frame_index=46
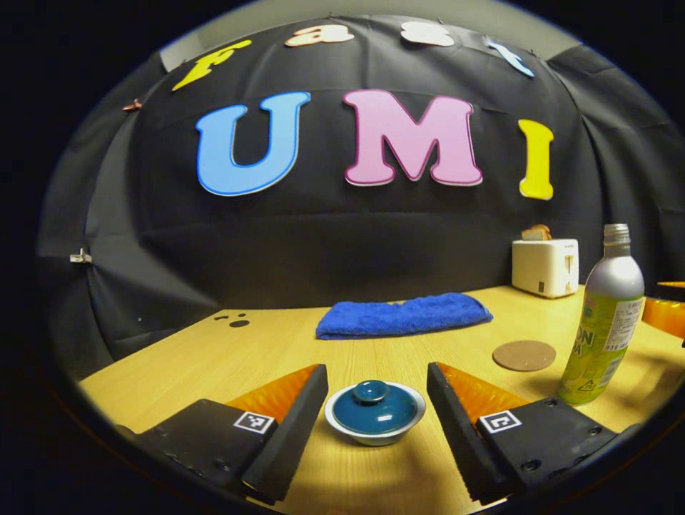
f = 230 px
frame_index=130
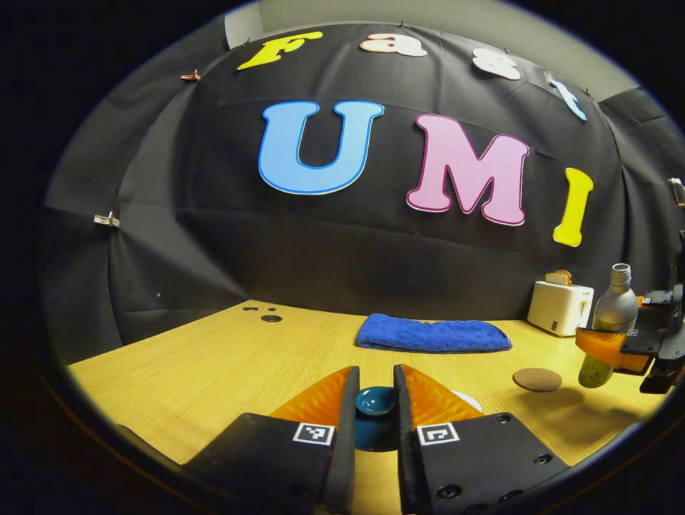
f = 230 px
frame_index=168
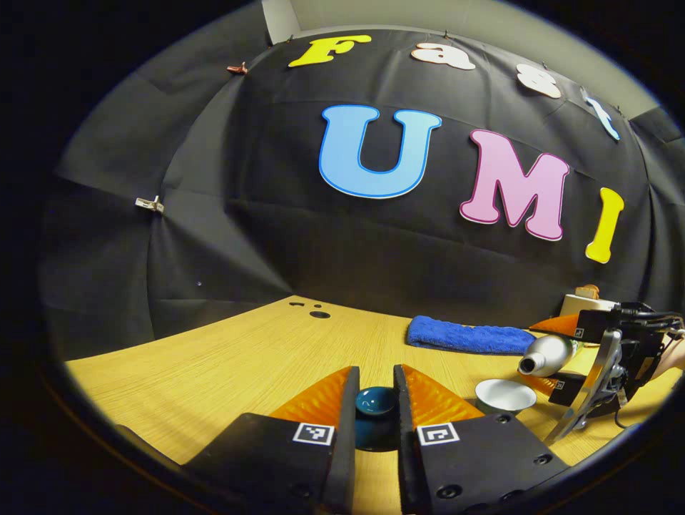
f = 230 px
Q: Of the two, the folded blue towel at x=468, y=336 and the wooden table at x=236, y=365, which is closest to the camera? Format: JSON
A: {"result": "wooden table"}
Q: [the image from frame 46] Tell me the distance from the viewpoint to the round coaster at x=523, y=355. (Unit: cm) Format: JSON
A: {"result_cm": 20.3}
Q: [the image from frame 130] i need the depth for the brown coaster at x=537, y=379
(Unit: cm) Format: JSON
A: {"result_cm": 21.5}
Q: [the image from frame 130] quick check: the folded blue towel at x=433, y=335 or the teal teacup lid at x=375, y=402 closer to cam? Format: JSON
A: {"result": "teal teacup lid"}
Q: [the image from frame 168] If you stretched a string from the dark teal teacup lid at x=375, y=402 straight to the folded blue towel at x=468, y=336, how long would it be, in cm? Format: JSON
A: {"result_cm": 45.3}
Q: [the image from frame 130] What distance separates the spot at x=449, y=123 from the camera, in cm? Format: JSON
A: {"result_cm": 48.1}
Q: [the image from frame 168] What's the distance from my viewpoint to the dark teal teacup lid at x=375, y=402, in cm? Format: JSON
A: {"result_cm": 9.8}
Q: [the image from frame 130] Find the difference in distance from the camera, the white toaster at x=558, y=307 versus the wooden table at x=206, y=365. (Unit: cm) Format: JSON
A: {"result_cm": 13.9}
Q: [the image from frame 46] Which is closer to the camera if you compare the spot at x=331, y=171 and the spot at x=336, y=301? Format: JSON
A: {"result": "spot at x=331, y=171"}
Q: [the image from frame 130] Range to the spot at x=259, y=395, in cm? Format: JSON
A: {"result_cm": 22.6}
